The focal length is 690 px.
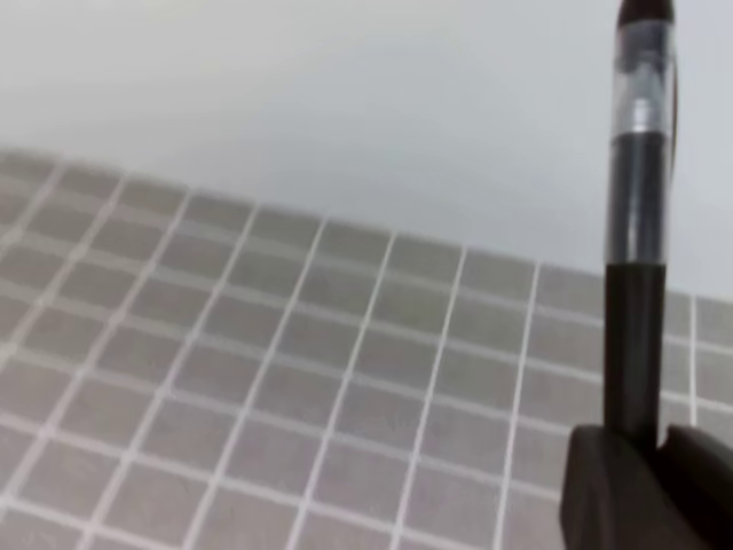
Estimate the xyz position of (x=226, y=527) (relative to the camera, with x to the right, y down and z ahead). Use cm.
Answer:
(-6.3, 11.5, 34.8)

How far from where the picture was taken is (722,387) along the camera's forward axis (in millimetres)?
416

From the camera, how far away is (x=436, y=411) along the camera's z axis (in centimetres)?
39.7

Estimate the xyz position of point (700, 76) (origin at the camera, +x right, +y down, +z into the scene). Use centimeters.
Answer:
(17.1, -10.9, 34.8)

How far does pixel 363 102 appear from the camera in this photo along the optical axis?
41.1 cm

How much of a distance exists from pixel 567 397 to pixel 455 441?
0.075 meters

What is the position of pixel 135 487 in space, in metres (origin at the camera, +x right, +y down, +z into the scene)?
(-0.112, 0.098, 0.359)

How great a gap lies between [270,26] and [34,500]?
0.278 meters

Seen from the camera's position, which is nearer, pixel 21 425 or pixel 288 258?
pixel 21 425

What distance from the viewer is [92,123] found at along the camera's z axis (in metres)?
0.477

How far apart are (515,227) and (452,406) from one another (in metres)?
0.130

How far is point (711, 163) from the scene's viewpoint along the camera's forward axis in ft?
1.259

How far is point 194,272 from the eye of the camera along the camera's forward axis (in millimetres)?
452

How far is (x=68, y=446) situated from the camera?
37.2cm

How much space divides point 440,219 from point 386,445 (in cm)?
16.2

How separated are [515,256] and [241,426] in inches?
8.57

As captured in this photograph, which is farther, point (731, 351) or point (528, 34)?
point (731, 351)

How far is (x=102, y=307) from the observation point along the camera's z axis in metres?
0.430

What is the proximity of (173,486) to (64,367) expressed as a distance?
10.2cm

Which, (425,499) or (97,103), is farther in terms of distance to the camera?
(97,103)

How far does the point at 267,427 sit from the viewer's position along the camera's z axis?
1.262ft
